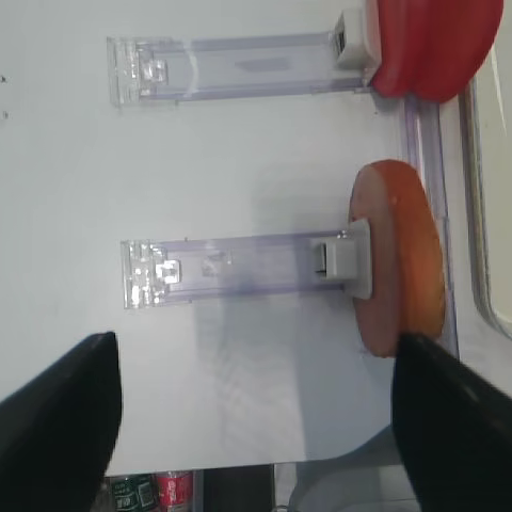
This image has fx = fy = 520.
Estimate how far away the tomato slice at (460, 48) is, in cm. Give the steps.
Real size ≈ 2.6 cm
Endpoints: (427, 41), (485, 54)
Size in pixels = √((485 - 427)² + (54 - 41)²) = 59 px
Distance = focal length · real size / size in pixels = 520 · 2.6 / 59 = 22.9 cm
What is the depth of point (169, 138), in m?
0.303
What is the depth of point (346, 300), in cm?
30.0
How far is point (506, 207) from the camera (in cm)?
30.8
